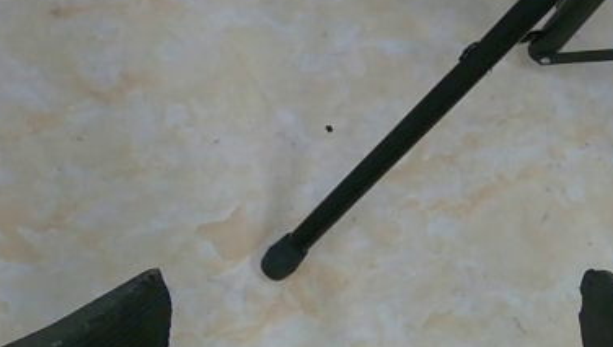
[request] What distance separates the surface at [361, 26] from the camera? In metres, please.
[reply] The camera is 0.460m from the surface at [361, 26].
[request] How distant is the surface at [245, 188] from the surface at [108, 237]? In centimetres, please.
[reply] Roughly 7.8cm.
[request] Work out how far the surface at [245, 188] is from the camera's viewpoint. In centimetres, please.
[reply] It's 40.8cm away.
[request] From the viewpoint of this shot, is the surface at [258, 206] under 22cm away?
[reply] nope
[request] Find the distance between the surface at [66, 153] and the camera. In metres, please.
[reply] Around 0.401m.
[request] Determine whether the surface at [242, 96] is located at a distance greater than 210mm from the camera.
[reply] yep
